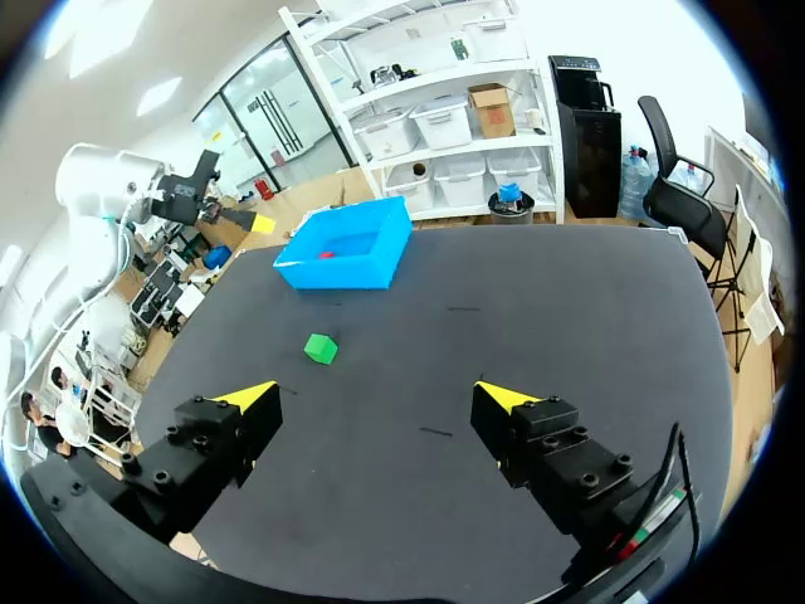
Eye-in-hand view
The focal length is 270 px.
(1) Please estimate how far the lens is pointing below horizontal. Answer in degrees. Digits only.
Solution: 45
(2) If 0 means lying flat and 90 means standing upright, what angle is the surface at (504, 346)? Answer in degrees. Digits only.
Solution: 0
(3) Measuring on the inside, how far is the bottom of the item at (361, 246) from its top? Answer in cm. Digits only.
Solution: 6.9
